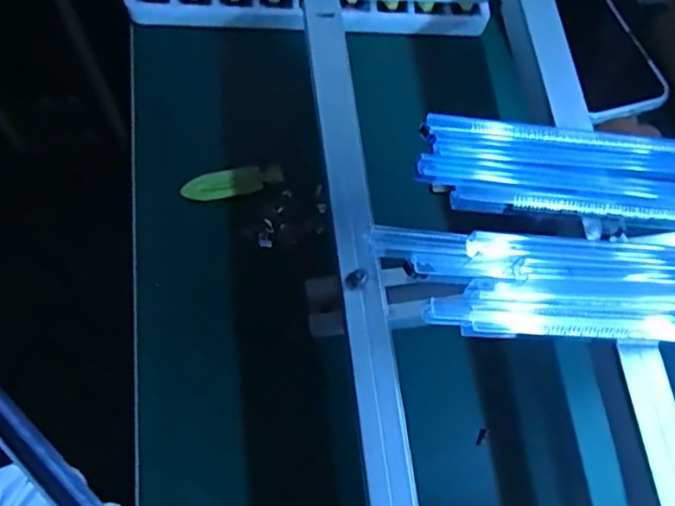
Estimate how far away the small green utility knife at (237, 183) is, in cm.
40.8
